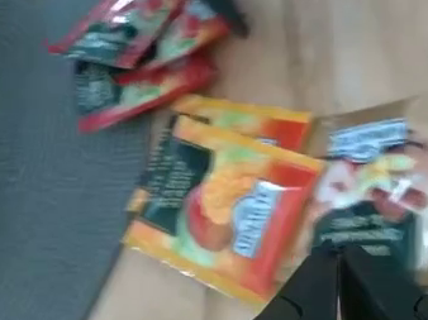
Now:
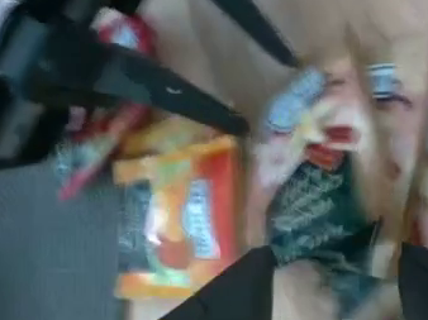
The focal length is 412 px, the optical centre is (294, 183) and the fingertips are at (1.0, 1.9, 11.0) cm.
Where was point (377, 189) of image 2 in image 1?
out of view
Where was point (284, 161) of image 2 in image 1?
[345, 189]
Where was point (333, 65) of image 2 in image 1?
[418, 125]
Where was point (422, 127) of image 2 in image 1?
out of view
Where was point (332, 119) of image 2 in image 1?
[407, 178]
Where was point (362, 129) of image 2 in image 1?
out of view
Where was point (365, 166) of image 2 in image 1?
[427, 231]
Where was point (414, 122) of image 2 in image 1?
out of view
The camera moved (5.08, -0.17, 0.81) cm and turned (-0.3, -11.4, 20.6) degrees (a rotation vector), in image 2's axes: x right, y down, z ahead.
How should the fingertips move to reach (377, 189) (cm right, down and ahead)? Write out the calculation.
Match in image 1: out of view, so can't triangulate
Estimated depth ≈ 11.9 cm
Right of the camera = (x - centre x) * depth / focal length = (377 - 294) * 11.9 / 412 = 2.4 cm
Down from the camera = (y - centre y) * depth / focal length = (189 - 183) * 11.9 / 412 = 0.2 cm
From the fingertips = (right, down, depth) - fingertips = (2.4, 0.2, 11.9) - (1.0, 1.9, 11.0) = (1.4, -1.7, 0.9) cm
Between the fingers? maybe
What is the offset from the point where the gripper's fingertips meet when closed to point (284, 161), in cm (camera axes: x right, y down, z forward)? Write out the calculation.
Match in image 1: (345, 189)
Lens distortion: small
Corrected for the turn = (345, 189) rotated by (0.3, 11.4, -20.6) degrees = (428, 153)
Parallax in x = 428 - 284 = 144 px
Pixels from centre = 428 - 294 = 134 px
Depth = (focal length * move right - pixels from centre * move ahead) / parallax = (412 * 5.08 - 134 * 0.81) / 144 = (2092.96 - 108.54) / 144 = 1984.42 / 144 = 13.8 cm
Right of the camera = (x - centre x) * depth / focal length = (284 - 294) * 13.8 / 412 = -0.3 cm
Down from the camera = (y - centre y) * depth / focal length = (161 - 183) * 13.8 / 412 = -0.7 cm
From the fingertips = (right, down, depth) - fingertips = (-0.3, -0.7, 13.8) - (1.0, 1.9, 11.0) = (-1.3, -2.6, 2.8) cm
Between the fingers? no
